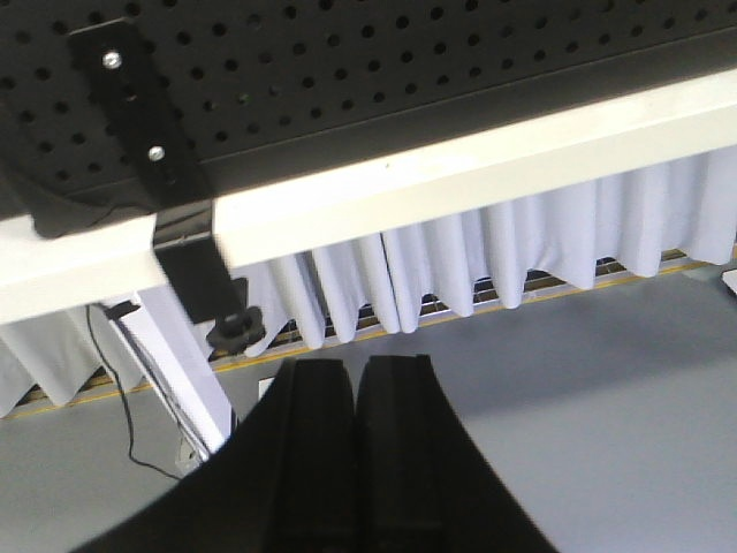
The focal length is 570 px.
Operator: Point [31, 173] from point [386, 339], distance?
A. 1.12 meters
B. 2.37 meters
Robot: A. 1.12 meters
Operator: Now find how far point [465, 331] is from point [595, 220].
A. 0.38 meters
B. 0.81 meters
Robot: A. 0.38 meters
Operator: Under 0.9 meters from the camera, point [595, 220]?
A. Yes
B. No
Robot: B. No
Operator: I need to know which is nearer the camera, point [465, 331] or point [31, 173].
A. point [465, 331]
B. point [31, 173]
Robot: B. point [31, 173]
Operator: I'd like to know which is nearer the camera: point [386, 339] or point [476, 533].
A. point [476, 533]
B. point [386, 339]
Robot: A. point [476, 533]
